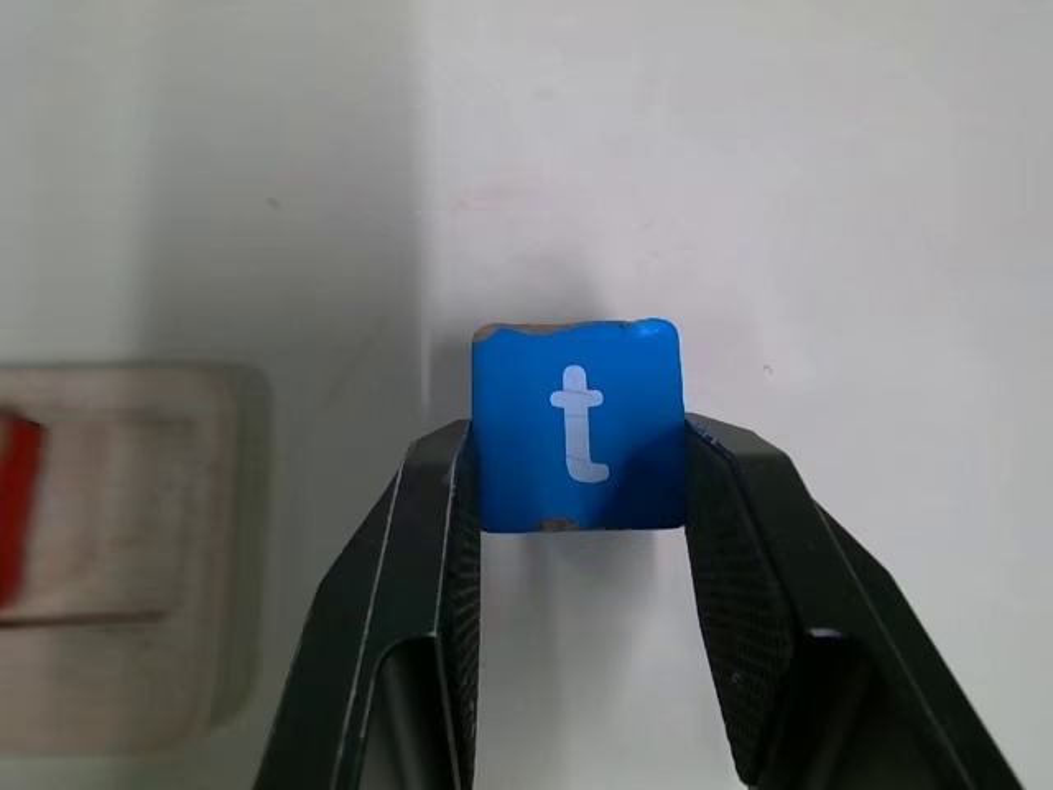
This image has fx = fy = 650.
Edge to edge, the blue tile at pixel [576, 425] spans 1.2 inches.
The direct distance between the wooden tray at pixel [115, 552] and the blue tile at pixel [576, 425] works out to 3.2 inches.
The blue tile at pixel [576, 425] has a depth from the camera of 3.8 inches.
